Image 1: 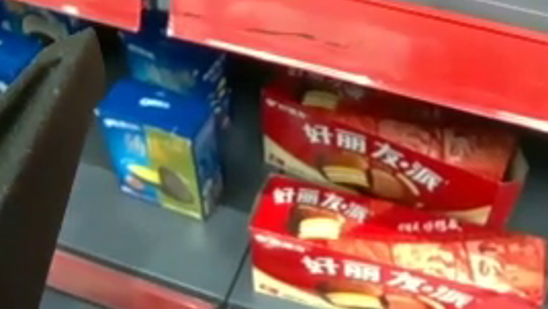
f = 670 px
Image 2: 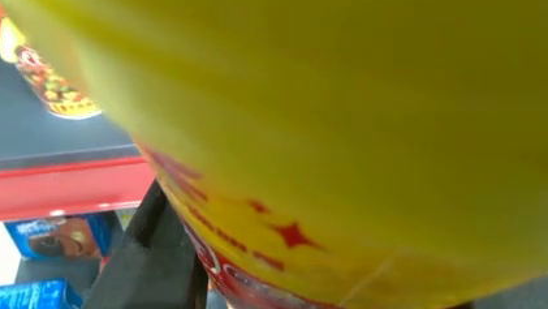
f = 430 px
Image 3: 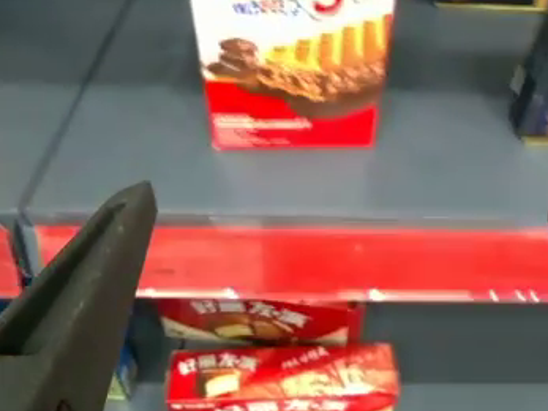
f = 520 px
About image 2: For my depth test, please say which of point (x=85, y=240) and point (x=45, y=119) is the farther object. point (x=85, y=240)
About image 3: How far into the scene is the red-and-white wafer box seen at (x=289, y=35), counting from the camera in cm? 26.9
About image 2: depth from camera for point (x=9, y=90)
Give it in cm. 35.6
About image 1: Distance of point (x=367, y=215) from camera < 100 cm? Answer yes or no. Yes.
